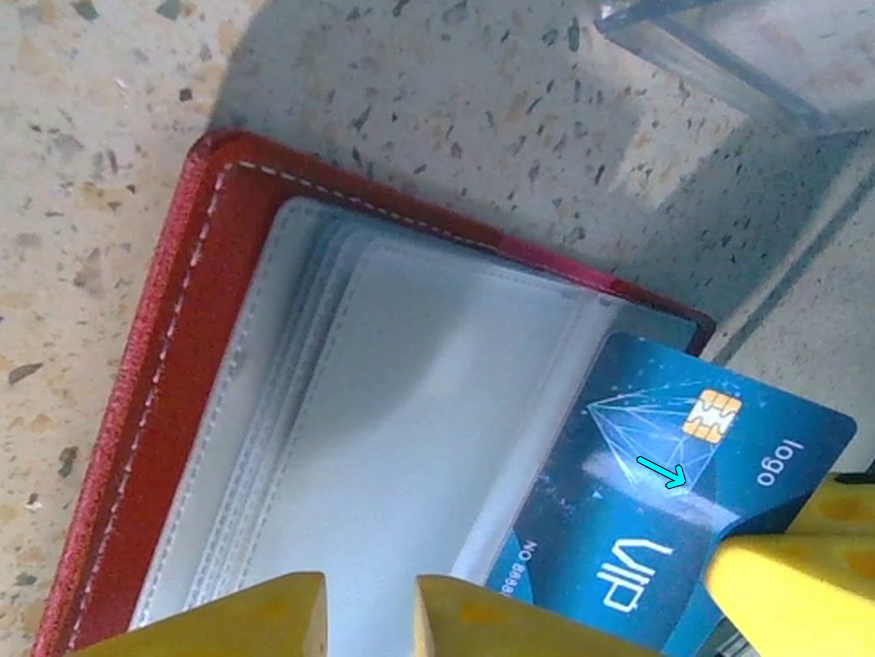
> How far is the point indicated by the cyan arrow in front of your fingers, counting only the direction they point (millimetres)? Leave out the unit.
58
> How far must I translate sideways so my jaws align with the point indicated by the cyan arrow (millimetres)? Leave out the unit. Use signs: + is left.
-69
